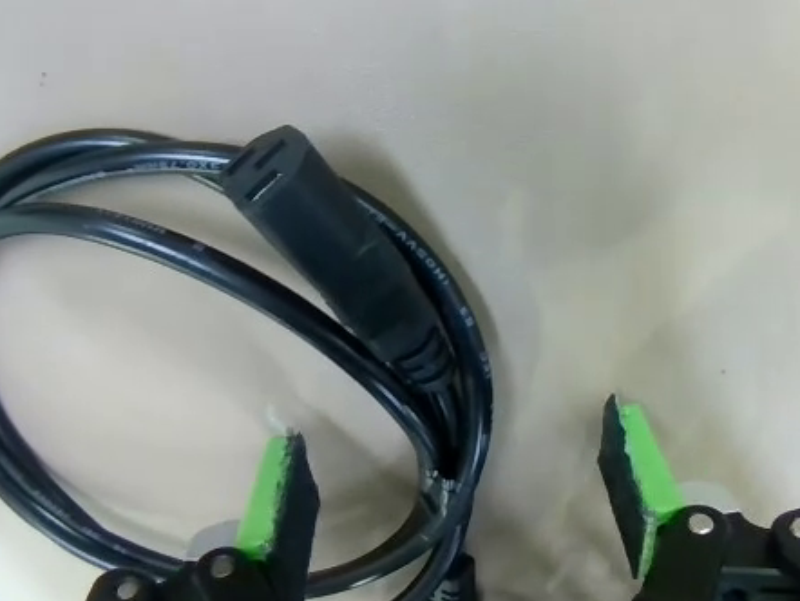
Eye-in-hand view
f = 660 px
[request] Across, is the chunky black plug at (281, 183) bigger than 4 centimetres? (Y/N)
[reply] N.
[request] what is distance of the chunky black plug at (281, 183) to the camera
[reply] 9.6 centimetres.
